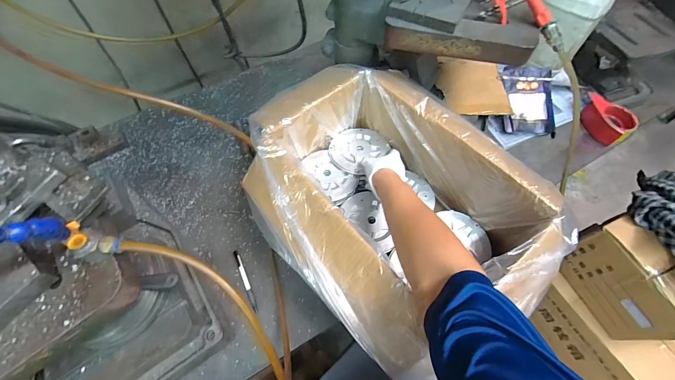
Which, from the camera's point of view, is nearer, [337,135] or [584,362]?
[337,135]

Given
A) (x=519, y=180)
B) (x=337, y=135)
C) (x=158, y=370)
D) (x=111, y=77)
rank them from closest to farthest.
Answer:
(x=519, y=180) → (x=158, y=370) → (x=337, y=135) → (x=111, y=77)

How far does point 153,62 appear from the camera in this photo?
935 mm

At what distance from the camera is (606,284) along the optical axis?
720 millimetres

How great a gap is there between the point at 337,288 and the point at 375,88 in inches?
15.64

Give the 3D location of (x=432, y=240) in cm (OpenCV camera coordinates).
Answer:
(11.8, 6.2, 37.4)

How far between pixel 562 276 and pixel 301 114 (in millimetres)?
820

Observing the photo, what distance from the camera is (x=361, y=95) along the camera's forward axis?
2.142 feet

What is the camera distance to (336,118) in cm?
65.7

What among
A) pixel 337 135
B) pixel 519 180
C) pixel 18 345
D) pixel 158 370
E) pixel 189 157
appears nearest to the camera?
pixel 18 345

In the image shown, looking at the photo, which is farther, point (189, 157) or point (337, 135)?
point (189, 157)

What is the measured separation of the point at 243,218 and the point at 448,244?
1.631ft

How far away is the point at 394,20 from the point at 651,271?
0.72m

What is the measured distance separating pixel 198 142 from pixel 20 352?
23.53 inches

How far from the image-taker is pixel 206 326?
1.853 ft

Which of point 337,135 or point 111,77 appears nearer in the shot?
point 337,135

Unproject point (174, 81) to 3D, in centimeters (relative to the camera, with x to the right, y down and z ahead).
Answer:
(-54.4, -35.9, 100.5)

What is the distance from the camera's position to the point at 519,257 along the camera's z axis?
425 millimetres

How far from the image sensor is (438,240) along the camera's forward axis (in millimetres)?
369

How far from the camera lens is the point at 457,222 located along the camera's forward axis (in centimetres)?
61.6

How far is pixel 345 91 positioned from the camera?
0.61m

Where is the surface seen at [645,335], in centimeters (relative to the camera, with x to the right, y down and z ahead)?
(69.0, 32.6, 67.6)

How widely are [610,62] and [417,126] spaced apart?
1056mm
